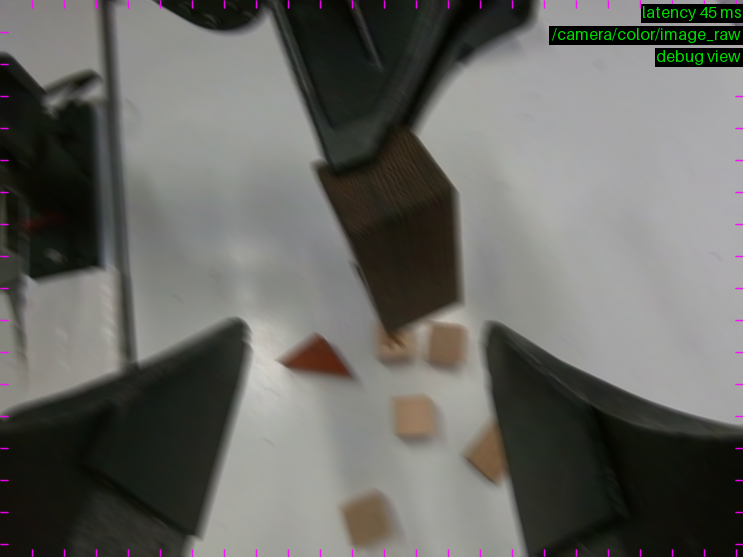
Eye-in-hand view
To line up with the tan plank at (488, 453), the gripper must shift right.
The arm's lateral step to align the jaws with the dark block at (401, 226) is 1.0 cm to the right.
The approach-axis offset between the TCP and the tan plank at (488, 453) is 4.4 cm.
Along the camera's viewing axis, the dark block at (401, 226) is 11.5 cm out.
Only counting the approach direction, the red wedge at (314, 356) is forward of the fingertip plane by 11.1 cm.
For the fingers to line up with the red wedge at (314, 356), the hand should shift 5.2 cm to the left.
